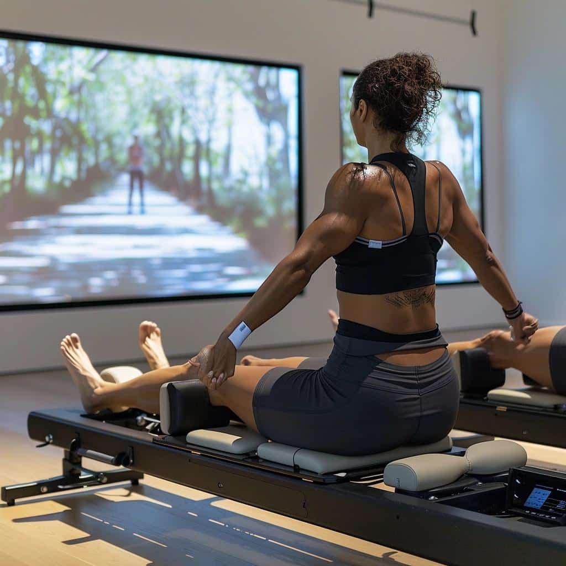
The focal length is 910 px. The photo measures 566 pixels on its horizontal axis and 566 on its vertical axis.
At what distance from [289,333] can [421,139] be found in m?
4.77

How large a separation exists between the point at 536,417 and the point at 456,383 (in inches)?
31.1

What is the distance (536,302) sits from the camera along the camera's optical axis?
7.91 m

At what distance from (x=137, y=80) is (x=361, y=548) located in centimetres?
431

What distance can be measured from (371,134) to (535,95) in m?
6.27

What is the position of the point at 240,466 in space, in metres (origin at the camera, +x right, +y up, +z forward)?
(-0.10, -0.43, 2.12)

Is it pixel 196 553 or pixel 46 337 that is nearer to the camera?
pixel 196 553

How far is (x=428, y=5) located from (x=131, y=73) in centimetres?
291

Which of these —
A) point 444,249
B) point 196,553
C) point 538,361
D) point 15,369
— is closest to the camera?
point 196,553

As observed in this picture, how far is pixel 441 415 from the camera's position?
2.03 metres

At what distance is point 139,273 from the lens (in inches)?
237

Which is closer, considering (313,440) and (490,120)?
(313,440)

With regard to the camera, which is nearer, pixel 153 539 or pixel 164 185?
pixel 153 539

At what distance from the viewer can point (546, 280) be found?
7832mm

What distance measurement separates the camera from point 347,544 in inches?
93.7

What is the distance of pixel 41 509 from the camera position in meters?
2.73

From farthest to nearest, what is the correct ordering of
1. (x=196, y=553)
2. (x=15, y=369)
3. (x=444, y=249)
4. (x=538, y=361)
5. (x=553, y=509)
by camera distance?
(x=444, y=249) → (x=15, y=369) → (x=538, y=361) → (x=196, y=553) → (x=553, y=509)

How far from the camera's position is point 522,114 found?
7.98m

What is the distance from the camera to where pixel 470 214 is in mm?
2201

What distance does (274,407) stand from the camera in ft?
6.88

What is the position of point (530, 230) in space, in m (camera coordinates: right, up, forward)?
(2.17, 0.46, 7.94)

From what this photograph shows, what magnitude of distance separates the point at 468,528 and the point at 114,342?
4.48 meters

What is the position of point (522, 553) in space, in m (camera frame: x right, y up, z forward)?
(0.42, -0.47, 1.59)
